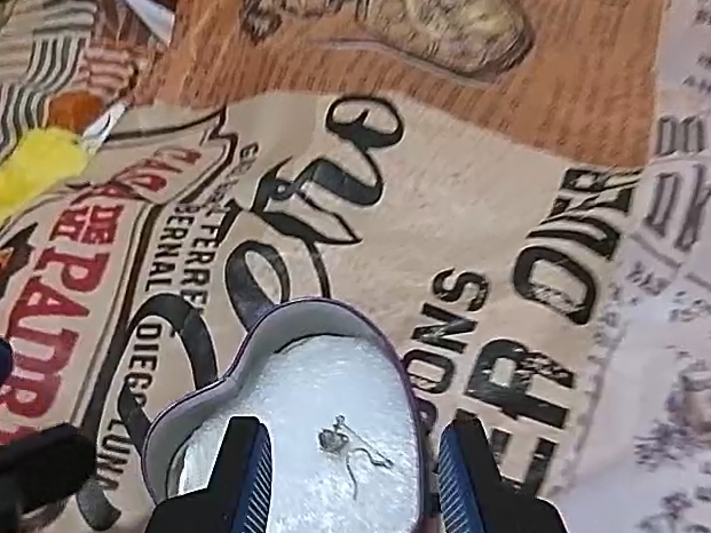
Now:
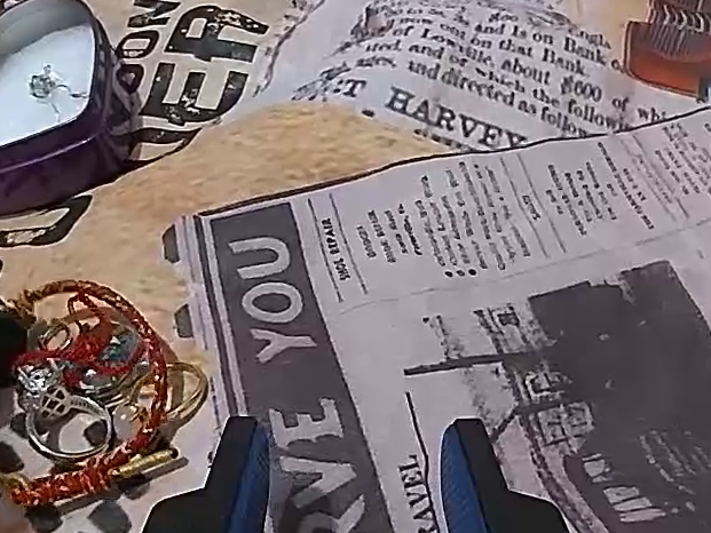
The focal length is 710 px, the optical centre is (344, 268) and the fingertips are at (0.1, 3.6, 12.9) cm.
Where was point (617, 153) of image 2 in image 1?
out of view
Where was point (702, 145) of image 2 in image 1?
out of view
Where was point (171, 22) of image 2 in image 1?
[469, 352]
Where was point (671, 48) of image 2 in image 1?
out of view
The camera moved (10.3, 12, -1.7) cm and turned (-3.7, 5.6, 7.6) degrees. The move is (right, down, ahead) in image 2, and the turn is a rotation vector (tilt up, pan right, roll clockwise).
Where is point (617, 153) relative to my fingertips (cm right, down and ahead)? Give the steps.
Match in image 1: out of view, so can't triangulate
Depth by eye ≈ 23.5 cm
Right of the camera ≈ 9.6 cm
Down from the camera ≈ -4.1 cm
From the fingertips = (right, down, depth) − fingertips = (9.6, -4.1, 23.5) − (0.1, 3.6, 12.9) = (9.5, -7.7, 10.6) cm
Is that point where the fingertips would close? no
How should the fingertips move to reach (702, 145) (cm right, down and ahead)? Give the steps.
Match in image 1: out of view, so can't triangulate
Depth by eye ≈ 23.7 cm
Right of the camera ≈ 13.3 cm
Down from the camera ≈ -4.6 cm
From the fingertips = (right, down, depth) − fingertips = (13.3, -4.6, 23.7) − (0.1, 3.6, 12.9) = (13.2, -8.2, 10.8) cm
Is that point where the fingertips would close? no
